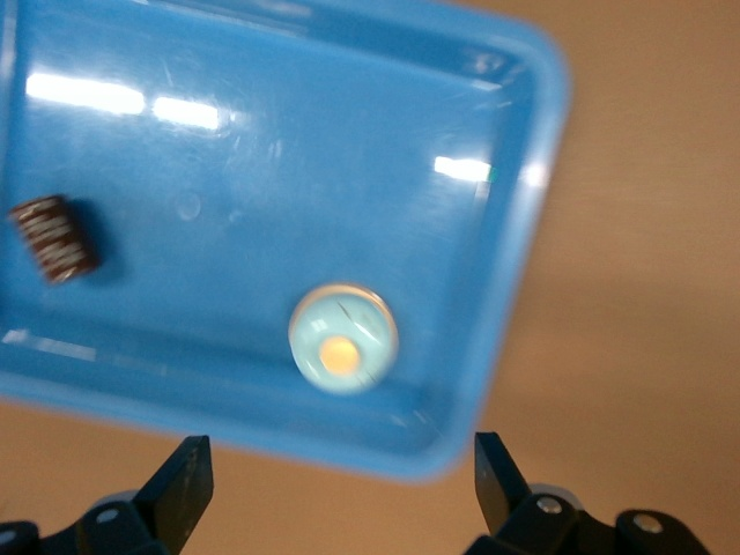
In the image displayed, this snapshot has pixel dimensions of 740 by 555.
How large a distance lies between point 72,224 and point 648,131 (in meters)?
0.340

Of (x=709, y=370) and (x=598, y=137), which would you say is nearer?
(x=598, y=137)

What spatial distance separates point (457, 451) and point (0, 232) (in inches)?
12.01

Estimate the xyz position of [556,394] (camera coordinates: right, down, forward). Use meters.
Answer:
(0.119, 0.075, 0.289)

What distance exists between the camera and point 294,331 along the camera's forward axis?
0.259m

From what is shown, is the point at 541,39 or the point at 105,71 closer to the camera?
the point at 541,39

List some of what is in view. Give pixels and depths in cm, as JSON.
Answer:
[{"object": "light blue bell", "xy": [343, 338], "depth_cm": 24.1}]

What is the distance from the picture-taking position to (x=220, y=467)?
0.978 ft

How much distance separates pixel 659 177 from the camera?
26.4cm

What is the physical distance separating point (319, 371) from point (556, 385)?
154mm

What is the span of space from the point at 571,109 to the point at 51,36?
297mm

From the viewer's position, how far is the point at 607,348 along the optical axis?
28.3 centimetres

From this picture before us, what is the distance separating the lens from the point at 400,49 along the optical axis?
0.794 ft

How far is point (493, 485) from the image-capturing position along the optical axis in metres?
0.125

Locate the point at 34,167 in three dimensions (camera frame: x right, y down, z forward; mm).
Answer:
(-200, -66, 262)

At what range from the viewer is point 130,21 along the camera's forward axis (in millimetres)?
247

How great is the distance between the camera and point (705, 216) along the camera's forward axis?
0.880 ft

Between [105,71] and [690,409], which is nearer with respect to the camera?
[105,71]
